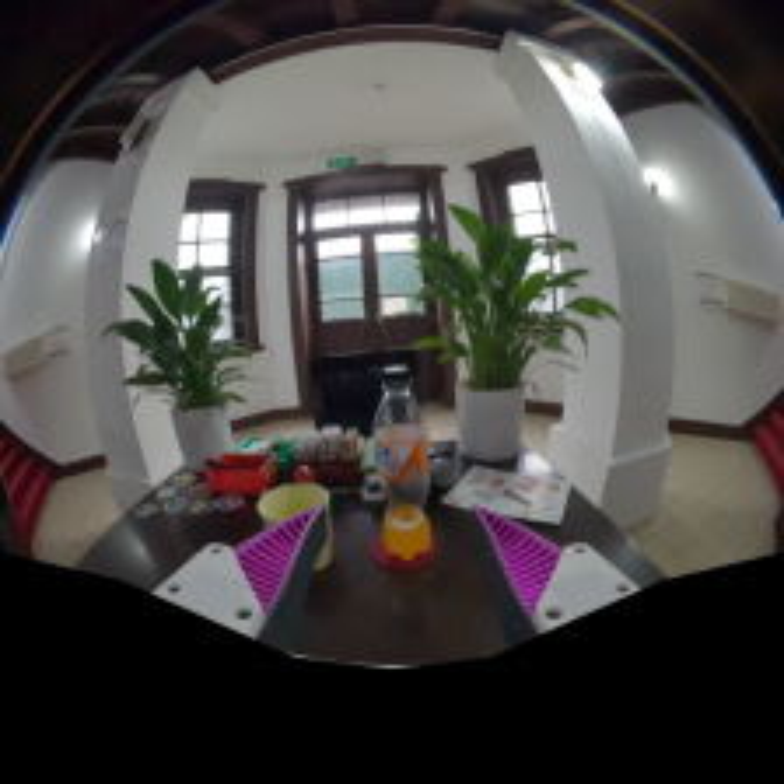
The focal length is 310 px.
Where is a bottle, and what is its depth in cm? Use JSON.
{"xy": [397, 432], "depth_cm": 34.3}
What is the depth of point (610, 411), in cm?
86.2
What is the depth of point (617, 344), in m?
0.799
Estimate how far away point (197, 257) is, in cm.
245.9
